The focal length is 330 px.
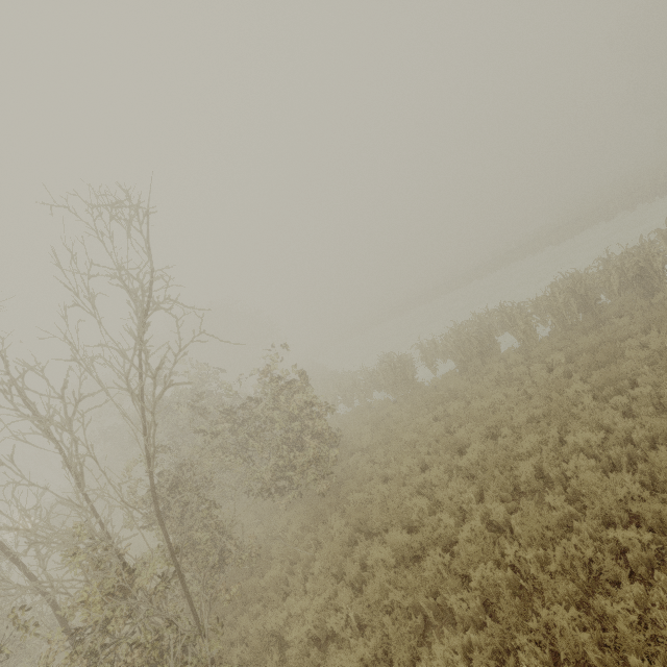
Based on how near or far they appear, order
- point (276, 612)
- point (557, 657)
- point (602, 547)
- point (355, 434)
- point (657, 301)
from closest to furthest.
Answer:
point (557, 657)
point (602, 547)
point (276, 612)
point (657, 301)
point (355, 434)

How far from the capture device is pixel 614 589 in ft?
14.9

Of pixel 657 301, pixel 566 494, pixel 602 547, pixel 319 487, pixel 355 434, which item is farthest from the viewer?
pixel 355 434

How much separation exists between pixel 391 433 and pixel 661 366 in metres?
8.11

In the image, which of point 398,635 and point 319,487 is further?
point 319,487

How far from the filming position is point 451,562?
653cm

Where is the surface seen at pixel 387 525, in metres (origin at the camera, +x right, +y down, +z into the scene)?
(1.35, 4.84, 8.40)

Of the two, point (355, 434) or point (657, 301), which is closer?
point (657, 301)

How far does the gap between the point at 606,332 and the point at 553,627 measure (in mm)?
9246

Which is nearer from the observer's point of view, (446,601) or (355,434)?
(446,601)

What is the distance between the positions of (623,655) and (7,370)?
10.1 metres

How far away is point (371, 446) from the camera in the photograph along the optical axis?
13180 millimetres

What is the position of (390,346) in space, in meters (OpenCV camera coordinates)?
(5.85, 1.34, 34.38)

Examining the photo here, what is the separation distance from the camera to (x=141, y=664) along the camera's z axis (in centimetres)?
518

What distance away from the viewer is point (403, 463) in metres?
9.68

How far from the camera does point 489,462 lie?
8234 mm

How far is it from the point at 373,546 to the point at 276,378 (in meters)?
5.19

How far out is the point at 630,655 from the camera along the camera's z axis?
13.3ft

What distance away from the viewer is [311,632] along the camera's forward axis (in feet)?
21.5
